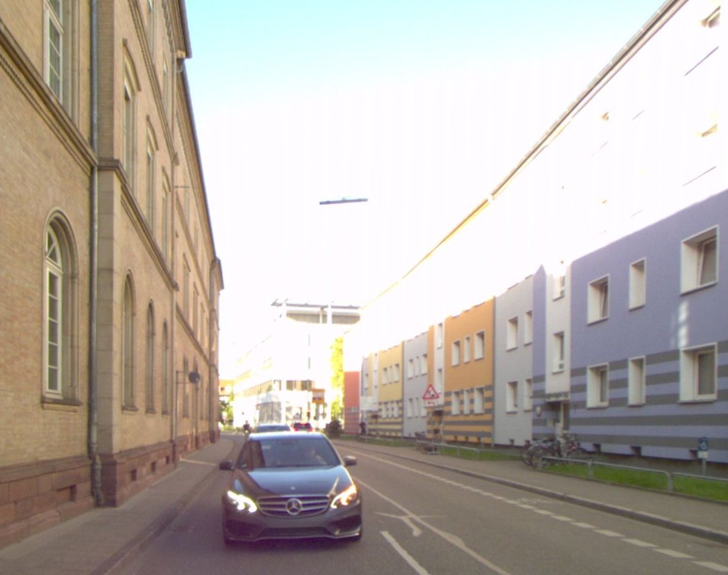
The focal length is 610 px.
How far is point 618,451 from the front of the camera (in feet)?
61.7

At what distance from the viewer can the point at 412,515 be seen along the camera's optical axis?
34.1 feet

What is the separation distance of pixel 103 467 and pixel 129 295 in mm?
4218

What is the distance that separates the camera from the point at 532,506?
41.2ft

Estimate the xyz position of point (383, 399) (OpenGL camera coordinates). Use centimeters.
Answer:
(135, -926, -5035)

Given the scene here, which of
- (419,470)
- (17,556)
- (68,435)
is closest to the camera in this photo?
(17,556)

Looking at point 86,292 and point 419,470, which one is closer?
point 86,292

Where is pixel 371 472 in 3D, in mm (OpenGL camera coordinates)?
(176, -5896, -18975)

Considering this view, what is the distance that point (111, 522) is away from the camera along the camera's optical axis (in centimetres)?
862

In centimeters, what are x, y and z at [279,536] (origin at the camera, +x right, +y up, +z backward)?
(-101, -291, -670)

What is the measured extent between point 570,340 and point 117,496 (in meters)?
17.6

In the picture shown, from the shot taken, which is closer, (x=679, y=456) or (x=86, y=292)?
(x=86, y=292)

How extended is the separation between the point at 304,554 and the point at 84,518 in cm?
393

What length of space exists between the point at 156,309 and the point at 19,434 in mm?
9007

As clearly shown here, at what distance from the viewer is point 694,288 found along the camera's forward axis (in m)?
17.0

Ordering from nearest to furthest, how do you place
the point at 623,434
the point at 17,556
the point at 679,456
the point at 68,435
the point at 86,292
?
the point at 17,556 < the point at 68,435 < the point at 86,292 < the point at 679,456 < the point at 623,434

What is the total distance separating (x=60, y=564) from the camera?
5.90m

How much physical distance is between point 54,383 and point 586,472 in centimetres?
1440

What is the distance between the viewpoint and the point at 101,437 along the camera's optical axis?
31.3 ft

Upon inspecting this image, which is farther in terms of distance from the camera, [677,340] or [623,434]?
[623,434]

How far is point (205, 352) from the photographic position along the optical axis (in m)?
36.3

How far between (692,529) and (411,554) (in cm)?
508

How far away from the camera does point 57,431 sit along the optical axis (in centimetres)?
814
